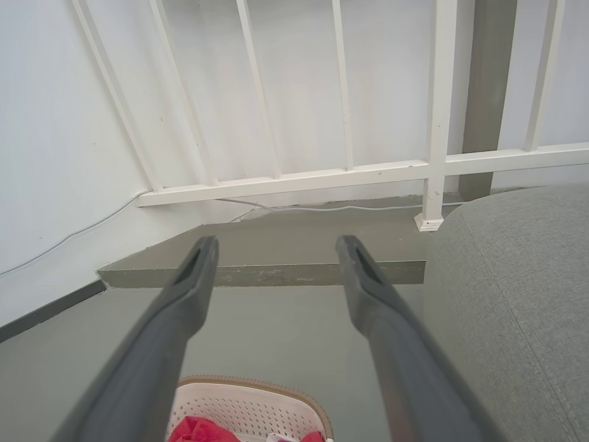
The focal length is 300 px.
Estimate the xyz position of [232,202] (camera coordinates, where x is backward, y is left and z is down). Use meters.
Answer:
(-1.096, 0.229, -0.067)

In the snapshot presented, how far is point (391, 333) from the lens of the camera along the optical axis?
7.3 cm

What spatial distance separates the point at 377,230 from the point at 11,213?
0.994 m

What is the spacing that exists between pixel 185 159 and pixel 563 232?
0.923 meters

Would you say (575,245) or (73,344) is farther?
(73,344)

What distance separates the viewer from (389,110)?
35.69 inches

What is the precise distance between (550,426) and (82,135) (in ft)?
3.303

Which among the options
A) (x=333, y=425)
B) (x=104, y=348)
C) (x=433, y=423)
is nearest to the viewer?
(x=433, y=423)

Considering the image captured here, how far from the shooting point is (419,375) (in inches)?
2.49

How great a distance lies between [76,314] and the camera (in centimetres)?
85.2

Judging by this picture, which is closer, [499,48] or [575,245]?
[575,245]

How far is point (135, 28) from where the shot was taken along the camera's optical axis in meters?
0.746

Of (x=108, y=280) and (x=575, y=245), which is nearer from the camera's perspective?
(x=575, y=245)

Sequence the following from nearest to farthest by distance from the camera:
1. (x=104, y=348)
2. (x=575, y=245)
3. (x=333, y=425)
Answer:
(x=575, y=245)
(x=333, y=425)
(x=104, y=348)

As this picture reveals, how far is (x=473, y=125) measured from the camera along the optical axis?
89.4 centimetres

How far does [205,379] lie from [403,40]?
913 millimetres

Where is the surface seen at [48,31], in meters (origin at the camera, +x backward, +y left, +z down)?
(-0.643, 0.589, -0.457)

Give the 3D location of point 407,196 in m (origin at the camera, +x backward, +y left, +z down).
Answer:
(-0.992, -0.362, -0.080)

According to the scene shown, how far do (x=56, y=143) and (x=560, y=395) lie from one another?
1.022m

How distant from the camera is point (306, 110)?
0.932 meters

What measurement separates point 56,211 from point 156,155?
0.323 metres

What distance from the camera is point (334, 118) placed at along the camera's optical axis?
93.4 cm

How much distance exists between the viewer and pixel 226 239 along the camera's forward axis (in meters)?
0.940
